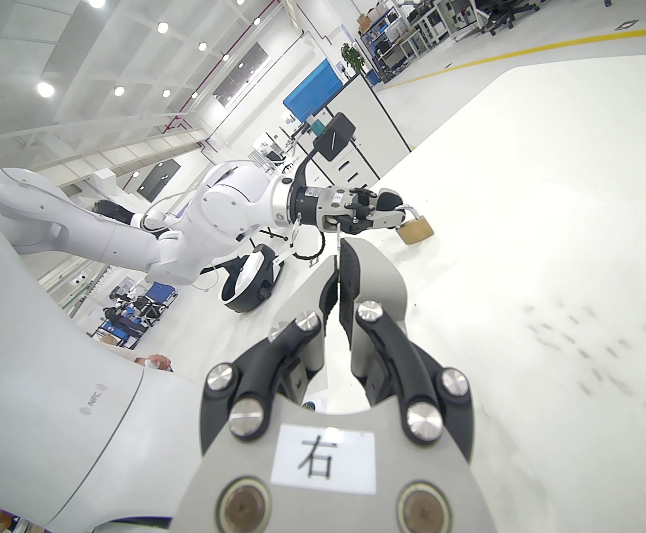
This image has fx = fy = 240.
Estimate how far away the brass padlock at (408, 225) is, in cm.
32.0
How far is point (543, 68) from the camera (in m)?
0.399
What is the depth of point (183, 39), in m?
3.749
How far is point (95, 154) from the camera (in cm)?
396.1
